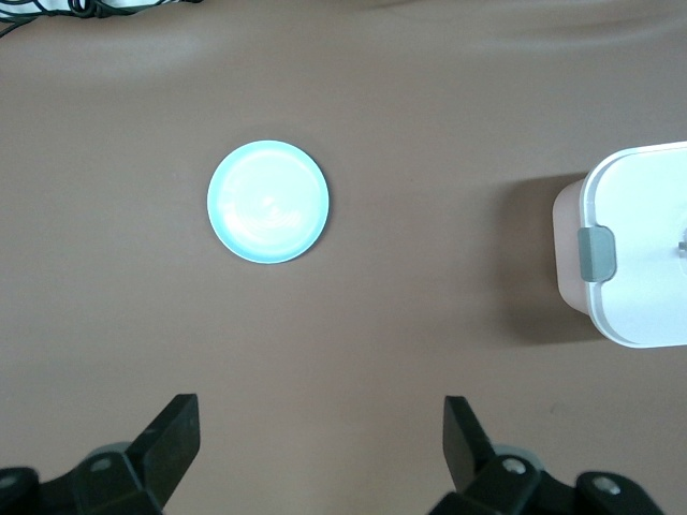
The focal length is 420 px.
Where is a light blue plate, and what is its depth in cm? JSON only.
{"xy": [268, 195], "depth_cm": 63.9}
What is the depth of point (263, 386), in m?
0.664
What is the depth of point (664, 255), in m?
0.484
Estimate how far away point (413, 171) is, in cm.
63.8
